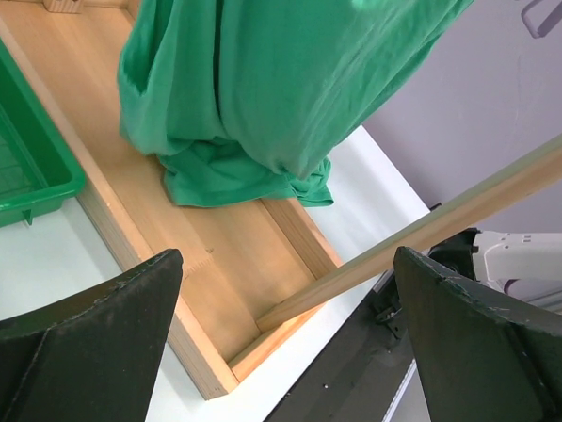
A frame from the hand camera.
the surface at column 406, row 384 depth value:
53.2 cm
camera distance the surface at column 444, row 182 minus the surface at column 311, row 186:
22.7 cm
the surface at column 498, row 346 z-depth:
7.4 cm
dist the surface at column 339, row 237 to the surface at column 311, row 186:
9.7 cm
